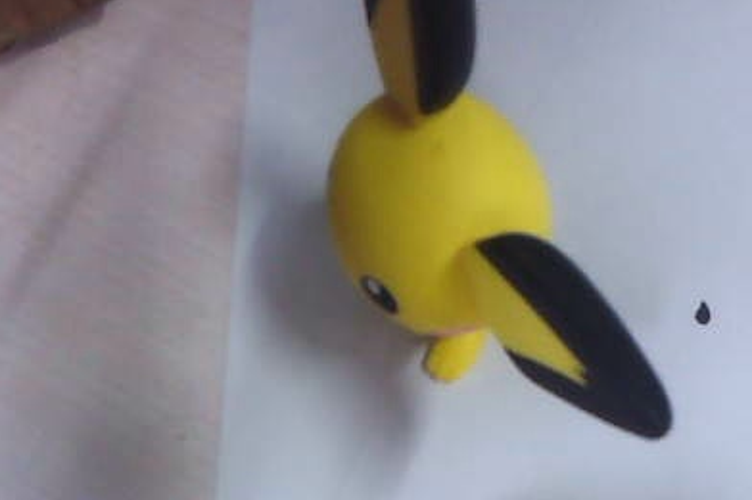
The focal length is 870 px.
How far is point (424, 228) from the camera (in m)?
0.103
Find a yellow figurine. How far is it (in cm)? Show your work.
Pixel: (436, 186)
Opposite edges: (340, 255), (540, 168)
Span in pixels = √((540 − 340)² + (255 − 168)²) = 218 px
Physical span ≈ 2.8 cm
Distance = focal length × physical span / span in pixels = 870 × 2.8 / 218 = 11.2 cm
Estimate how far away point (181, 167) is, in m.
0.162
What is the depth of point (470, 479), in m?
0.143
